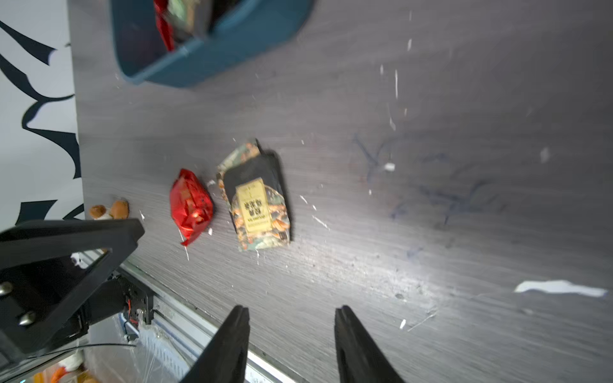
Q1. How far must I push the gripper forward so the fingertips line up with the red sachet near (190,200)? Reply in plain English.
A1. In the pointing direction, the distance still to close between the jaws and the red sachet near (190,200) is 169 mm.

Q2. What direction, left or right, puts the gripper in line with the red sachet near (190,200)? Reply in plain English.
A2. With the gripper as reference, the red sachet near (190,200) sits to the left.

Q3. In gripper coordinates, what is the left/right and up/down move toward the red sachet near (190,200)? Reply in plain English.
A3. Aligning the claw with the red sachet near (190,200) in the gripper's own frame takes 135 mm left and 38 mm down.

